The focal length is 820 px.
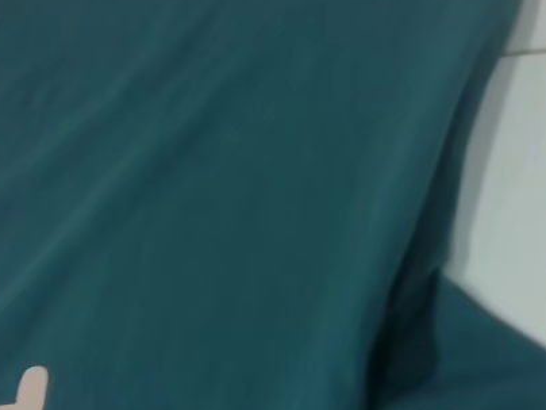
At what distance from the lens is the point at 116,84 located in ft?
1.33

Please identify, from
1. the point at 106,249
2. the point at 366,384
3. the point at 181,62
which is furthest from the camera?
the point at 181,62

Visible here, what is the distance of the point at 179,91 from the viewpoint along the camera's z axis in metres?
0.39

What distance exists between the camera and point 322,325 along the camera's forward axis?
28.4cm

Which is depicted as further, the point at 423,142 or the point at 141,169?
the point at 141,169

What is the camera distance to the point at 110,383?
1.002ft

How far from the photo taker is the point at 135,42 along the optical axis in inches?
16.45

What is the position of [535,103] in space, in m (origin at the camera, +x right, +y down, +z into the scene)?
(0.101, -0.039, 0.318)

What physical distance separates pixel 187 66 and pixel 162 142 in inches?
1.82

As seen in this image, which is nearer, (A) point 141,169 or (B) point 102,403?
(B) point 102,403

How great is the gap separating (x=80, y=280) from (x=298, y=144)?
0.348ft

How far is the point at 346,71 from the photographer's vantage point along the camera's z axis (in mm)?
360

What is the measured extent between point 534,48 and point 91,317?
0.21 metres

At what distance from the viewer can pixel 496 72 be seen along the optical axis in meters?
0.33

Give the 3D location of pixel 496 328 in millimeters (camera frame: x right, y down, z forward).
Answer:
(74, 41, 267)

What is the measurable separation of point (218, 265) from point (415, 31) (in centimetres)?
13.5

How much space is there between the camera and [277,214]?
32.5 cm

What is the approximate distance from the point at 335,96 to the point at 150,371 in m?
0.14

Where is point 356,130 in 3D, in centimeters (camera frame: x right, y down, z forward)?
(3.4, -3.0, 33.8)

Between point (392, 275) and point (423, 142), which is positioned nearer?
point (392, 275)

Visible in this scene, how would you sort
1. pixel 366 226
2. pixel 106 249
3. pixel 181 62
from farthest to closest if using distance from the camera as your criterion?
1. pixel 181 62
2. pixel 106 249
3. pixel 366 226

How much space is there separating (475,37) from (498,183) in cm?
7.5

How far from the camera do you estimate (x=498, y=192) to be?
300mm
